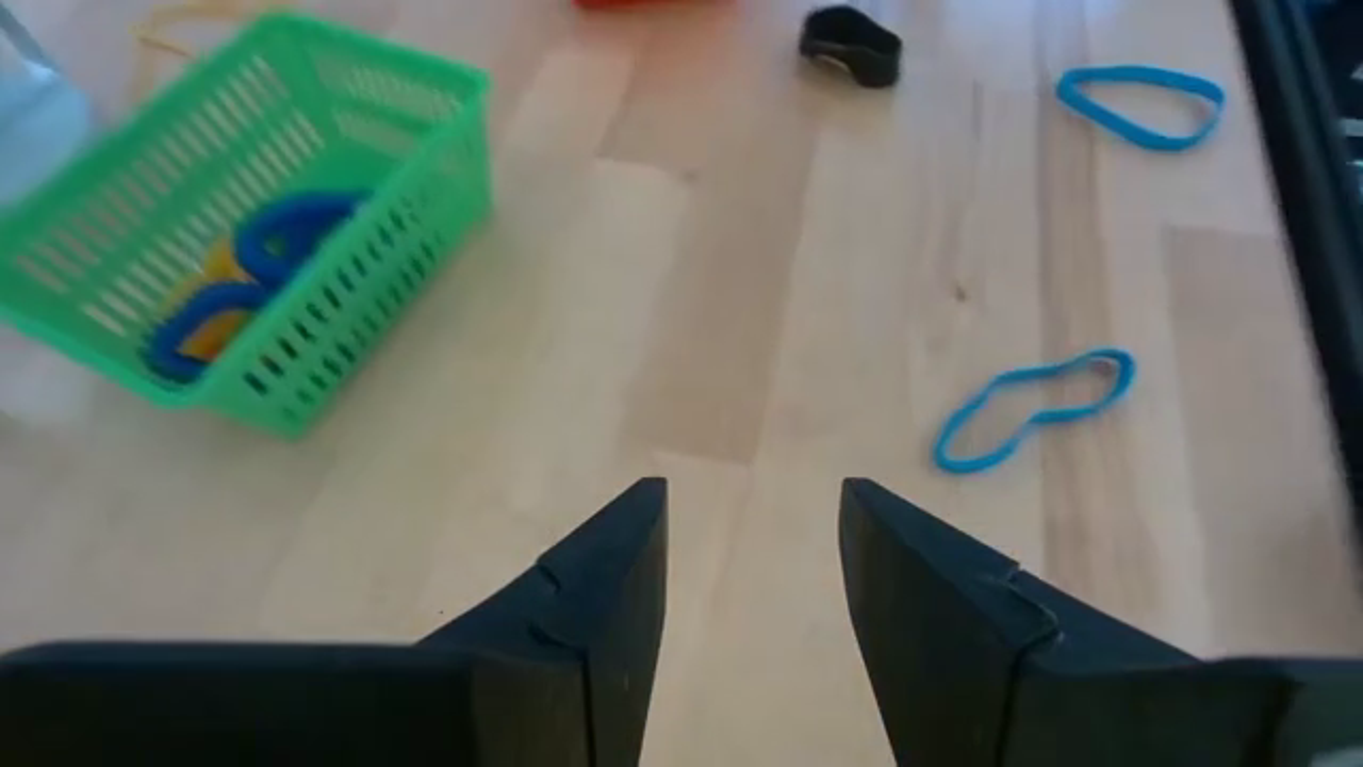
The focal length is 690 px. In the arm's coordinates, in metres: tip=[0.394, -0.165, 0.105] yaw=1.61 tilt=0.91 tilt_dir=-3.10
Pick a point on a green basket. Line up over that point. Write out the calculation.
Green basket: pixel (314, 107)
Spot straight below the gripper: (726, 655)
Gap right in the image ≈ -0.172 m
Gap up in the image ≈ 0.219 m
Image right, in the arm's axes = (cos(yaw), sin(yaw)) = (cos(1.61), sin(1.61)) = (-0.039, 0.999)
Image up, in the arm's axes = (-sin(yaw), cos(yaw)) = (-0.999, -0.039)
Move = gap right * image right + gap up * image up = -0.172 * (-0.039, 0.999) + 0.219 * (-0.999, -0.039) = (-0.212, -0.180) m
Goal = tip + move = (0.394, -0.165) + (-0.212, -0.180) = (0.182, -0.345) m
Length of the move = sqrt((-0.212)^2 + (-0.180)^2) = 0.278 m
Lined up already (within 0.02 m)? 0.278 >= 0.02, so no
